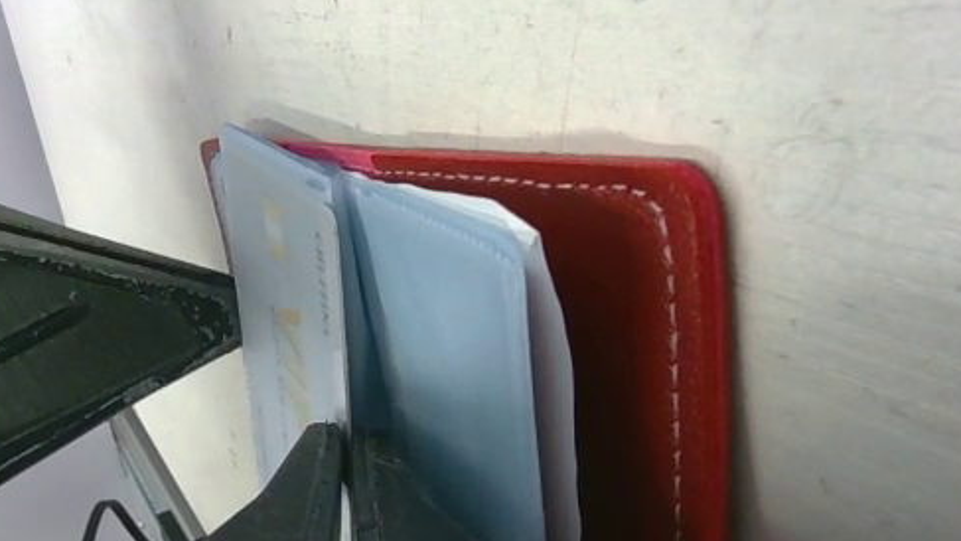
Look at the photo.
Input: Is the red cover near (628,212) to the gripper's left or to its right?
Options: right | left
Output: right
